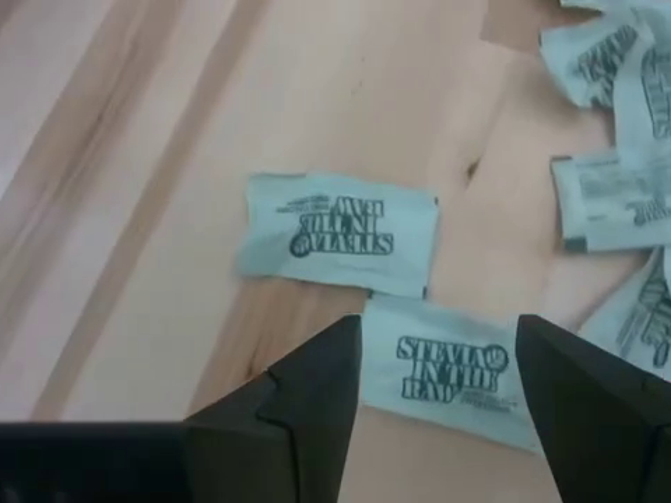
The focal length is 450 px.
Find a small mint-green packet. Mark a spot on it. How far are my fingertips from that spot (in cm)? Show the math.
Where the fingertips would meet: pixel (441, 332), depth ≈ 10.9 cm
Small mint-green packet: pixel (341, 231), depth ≈ 14.1 cm
Forward = object depth - fingertip depth = 14.1 - 10.9 = 3.2 cm
Right of the fingertips ≈ -2.8 cm
Down from the fingertips ≈ -2.6 cm
Total distance = √(forward² + right² + down²) = √(3.2² + (-2.8)² + (-2.6)²) = 5.0 cm
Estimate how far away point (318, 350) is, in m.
0.08
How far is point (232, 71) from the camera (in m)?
0.15
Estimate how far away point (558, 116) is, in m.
0.15
